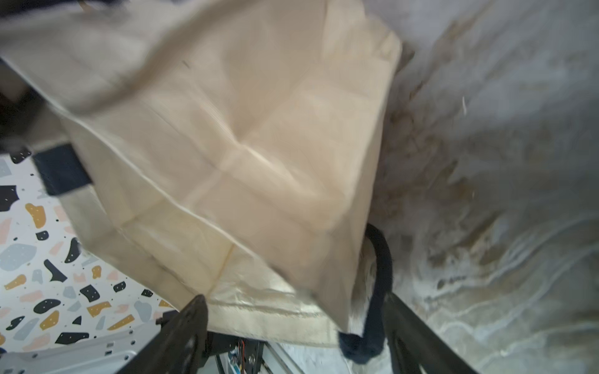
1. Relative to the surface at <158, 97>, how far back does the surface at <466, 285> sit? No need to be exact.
approximately 32 mm
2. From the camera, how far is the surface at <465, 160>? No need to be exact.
approximately 182 mm
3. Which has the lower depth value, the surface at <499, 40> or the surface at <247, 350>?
the surface at <499, 40>
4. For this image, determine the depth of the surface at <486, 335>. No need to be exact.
approximately 153 mm
